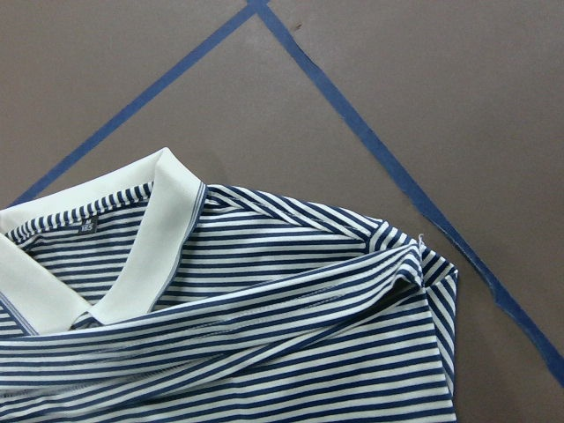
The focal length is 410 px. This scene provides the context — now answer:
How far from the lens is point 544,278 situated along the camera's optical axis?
0.225m

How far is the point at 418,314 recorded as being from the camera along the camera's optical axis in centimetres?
23.2

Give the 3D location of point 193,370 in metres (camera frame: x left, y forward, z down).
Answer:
(0.057, 0.259, 0.102)

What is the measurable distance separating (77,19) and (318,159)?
0.246 m

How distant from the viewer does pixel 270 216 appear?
0.267m

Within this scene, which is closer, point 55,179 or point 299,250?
point 299,250

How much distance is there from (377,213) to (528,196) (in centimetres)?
8.5

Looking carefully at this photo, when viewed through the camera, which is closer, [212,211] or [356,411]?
[356,411]

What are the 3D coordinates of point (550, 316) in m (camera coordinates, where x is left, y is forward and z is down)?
(-0.146, 0.222, 0.058)

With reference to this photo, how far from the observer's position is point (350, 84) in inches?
10.75

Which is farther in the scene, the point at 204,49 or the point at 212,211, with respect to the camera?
the point at 204,49

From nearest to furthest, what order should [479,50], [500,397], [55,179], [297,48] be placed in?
[500,397] → [479,50] → [297,48] → [55,179]

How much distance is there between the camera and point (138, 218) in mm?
294

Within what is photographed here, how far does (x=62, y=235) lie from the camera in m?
0.307

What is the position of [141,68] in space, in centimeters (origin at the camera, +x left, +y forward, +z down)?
(11.1, 31.8, -11.1)

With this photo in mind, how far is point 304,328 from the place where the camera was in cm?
24.1

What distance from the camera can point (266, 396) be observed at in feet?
0.804

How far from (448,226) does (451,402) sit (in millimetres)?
97

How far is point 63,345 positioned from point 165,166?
0.137 meters

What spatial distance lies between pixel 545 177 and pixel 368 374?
0.500 ft

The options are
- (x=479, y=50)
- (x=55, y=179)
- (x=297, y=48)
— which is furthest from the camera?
(x=55, y=179)

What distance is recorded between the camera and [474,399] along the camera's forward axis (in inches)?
8.80

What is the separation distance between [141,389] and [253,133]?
0.186m
